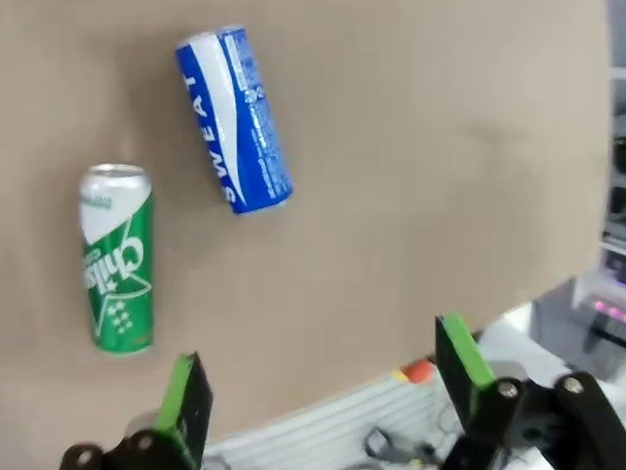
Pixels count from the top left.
depth reading for the can at column 215, row 60: 274 mm
the can at column 215, row 60 width estimate: 52 mm
the can at column 215, row 60 major axis length: 132 mm
